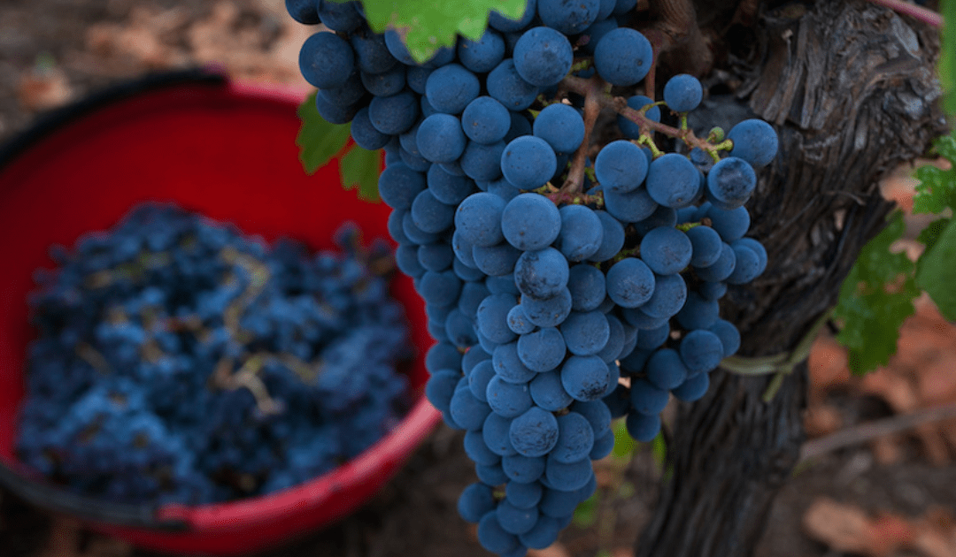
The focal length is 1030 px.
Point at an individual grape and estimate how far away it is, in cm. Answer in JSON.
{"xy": [623, 57], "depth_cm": 26.7}
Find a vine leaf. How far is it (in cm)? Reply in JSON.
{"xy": [875, 300], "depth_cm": 36.6}
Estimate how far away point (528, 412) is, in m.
0.285
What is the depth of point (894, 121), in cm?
32.7
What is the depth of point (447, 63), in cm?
27.4
